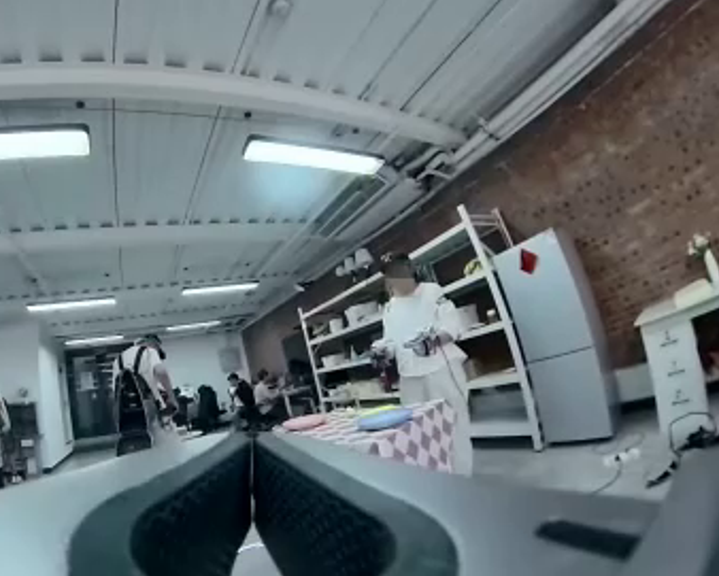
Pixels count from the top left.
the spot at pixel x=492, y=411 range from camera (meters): 3.30
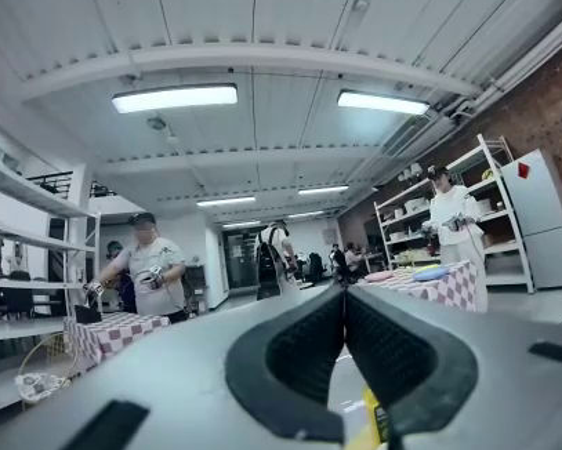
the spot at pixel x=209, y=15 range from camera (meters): 1.21
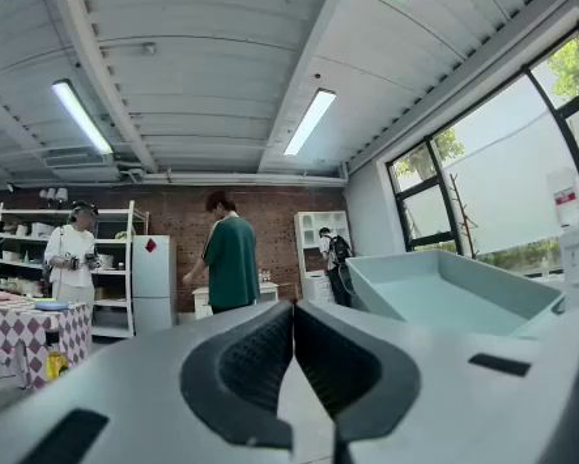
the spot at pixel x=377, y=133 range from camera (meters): 2.87
